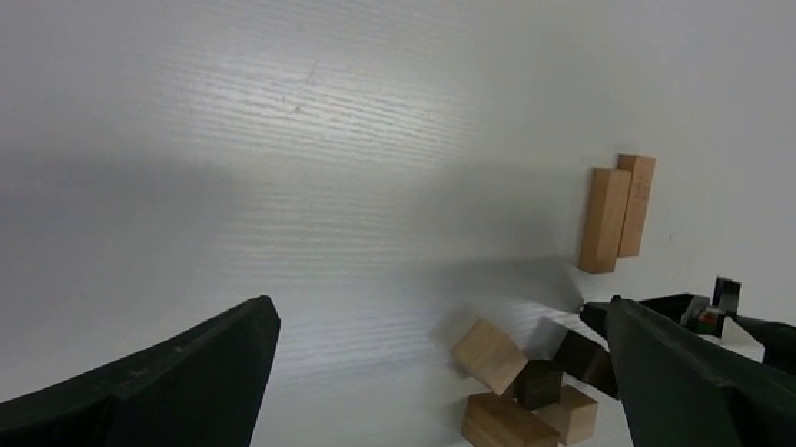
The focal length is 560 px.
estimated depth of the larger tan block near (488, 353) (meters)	0.34
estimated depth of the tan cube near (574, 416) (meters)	0.40
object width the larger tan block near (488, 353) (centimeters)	4
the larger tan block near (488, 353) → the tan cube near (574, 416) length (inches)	4
